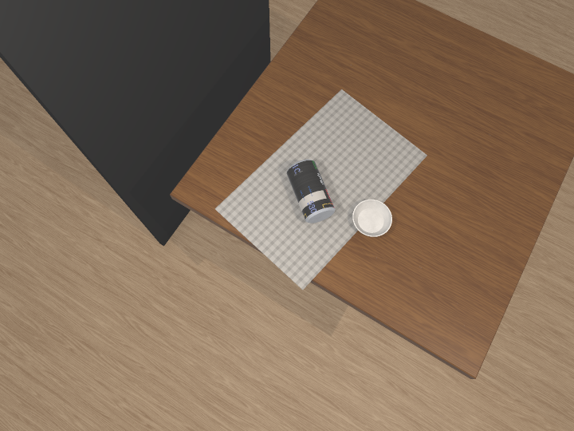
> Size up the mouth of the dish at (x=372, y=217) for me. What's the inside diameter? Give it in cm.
8
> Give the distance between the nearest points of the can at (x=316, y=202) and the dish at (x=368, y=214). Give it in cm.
4
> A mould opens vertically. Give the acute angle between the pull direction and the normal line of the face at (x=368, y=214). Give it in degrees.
0
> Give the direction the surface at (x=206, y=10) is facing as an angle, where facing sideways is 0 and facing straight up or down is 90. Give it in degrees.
0
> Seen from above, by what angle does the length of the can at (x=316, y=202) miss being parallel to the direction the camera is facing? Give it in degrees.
22
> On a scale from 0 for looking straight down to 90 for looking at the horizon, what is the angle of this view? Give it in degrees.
20
